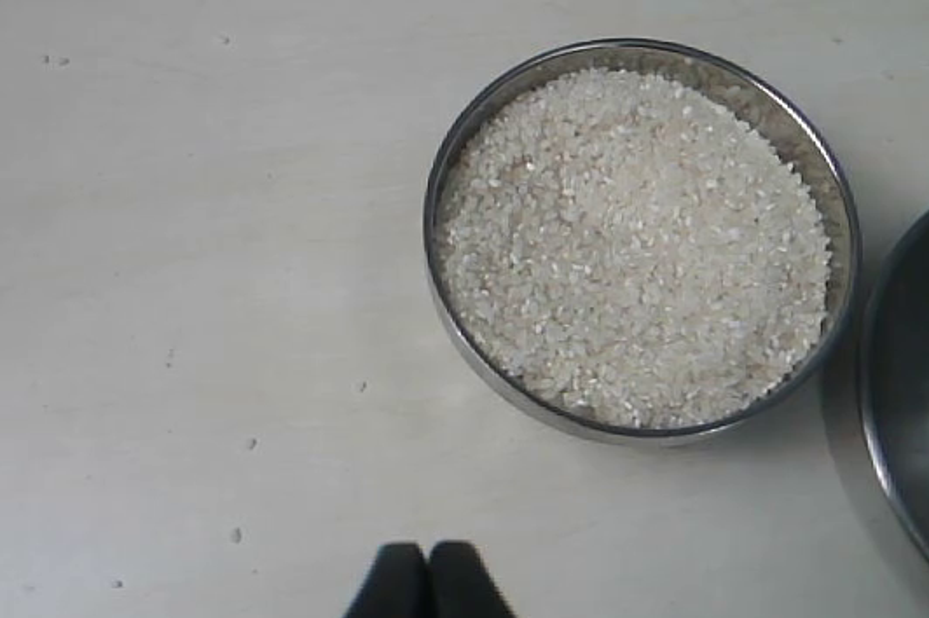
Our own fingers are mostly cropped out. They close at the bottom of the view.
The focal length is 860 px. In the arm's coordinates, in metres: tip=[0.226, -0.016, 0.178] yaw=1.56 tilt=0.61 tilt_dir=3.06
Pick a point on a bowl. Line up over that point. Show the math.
Bowl: pixel (720, 79)
Going straight down, the gripper lands at: (394, 603)
Offset right in the image ≈ 0.107 m
Offset up in the image ≈ 0.173 m
Image right, in the arm's axes = (cos(yaw), sin(yaw)) = (cos(1.56), sin(1.56)) = (0.011, 1.000)
Image up, in the arm's axes = (-sin(yaw), cos(yaw)) = (-1.000, 0.011)
Move = offset right × image right + offset up × image up = 0.107 × (0.011, 1.000) + 0.173 × (-1.000, 0.011) = (-0.172, 0.109) m
New position = tip + move = (0.226, -0.016) + (-0.172, 0.109) = (0.054, 0.093) m
Length of the move = √((-0.172)² + 0.109²) = 0.204 m
Lined up before moving (within 0.02 m)? 0.204 ≥ 0.02, so no
